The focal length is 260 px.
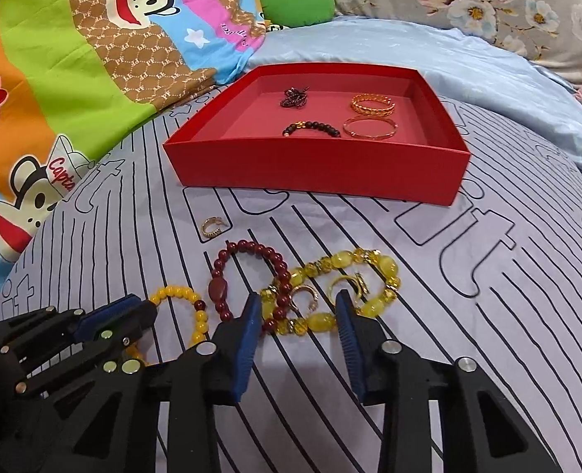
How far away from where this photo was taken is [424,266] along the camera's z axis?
147mm

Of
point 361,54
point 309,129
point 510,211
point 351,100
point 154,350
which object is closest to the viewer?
point 154,350

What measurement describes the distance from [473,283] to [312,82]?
33.4 centimetres

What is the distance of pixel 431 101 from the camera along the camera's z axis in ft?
0.711

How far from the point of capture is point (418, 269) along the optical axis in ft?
0.482

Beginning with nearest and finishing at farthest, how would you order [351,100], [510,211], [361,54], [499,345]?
[499,345], [510,211], [351,100], [361,54]

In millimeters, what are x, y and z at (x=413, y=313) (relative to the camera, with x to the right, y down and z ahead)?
(69, 44, 131)

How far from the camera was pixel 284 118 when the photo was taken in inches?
11.43

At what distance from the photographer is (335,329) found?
0.134 meters

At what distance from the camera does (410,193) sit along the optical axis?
17.2 centimetres

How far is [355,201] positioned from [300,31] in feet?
2.608

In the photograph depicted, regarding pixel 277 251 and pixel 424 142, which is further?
pixel 424 142

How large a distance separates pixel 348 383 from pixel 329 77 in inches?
14.45

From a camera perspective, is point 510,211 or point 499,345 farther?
point 510,211

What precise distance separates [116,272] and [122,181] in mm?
140

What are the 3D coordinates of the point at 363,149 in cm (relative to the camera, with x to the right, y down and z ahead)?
(4.6, -5.6, 15.4)

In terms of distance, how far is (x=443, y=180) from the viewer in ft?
0.507

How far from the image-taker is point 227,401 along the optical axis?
2.57 inches

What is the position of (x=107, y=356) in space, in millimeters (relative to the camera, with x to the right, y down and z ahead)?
(-90, 58, 92)

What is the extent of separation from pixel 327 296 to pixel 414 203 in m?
0.099

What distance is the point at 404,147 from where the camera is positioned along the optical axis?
0.144 meters

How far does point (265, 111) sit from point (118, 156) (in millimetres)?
216
